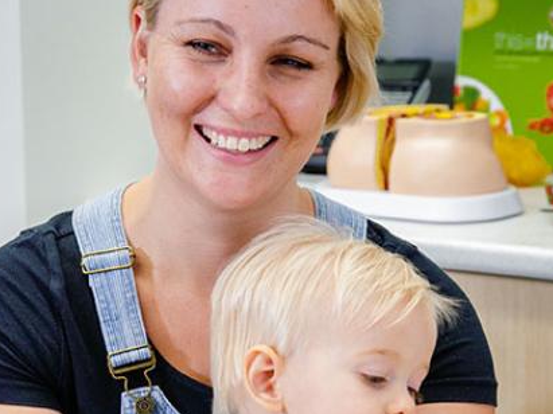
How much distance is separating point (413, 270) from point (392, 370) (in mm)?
119

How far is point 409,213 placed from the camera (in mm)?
2595

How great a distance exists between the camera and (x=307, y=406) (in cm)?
149

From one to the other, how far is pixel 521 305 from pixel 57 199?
0.76 m

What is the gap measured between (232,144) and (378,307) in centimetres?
31

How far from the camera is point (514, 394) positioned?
2.46m

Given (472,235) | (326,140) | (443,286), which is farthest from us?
(326,140)

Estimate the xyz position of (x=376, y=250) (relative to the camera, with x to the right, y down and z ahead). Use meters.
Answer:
(0.09, 0.04, 1.55)

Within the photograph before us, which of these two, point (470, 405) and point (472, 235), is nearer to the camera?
point (470, 405)

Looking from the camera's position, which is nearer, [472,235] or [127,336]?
[127,336]

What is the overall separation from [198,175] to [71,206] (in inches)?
40.8

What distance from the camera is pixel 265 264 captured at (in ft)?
5.11

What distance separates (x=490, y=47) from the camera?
9.94ft

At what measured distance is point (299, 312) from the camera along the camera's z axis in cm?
151

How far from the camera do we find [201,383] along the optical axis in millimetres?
1691

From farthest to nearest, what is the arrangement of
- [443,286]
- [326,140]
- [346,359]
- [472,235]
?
[326,140], [472,235], [443,286], [346,359]

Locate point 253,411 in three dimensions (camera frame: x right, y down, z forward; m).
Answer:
(-0.02, 0.18, 1.53)

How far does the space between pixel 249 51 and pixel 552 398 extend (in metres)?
0.91

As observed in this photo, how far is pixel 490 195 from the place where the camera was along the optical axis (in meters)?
2.57

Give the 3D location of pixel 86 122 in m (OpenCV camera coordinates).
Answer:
(-0.30, -0.13, 2.74)

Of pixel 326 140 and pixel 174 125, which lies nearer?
pixel 174 125

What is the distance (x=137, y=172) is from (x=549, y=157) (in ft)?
2.31

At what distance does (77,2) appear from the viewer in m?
2.71
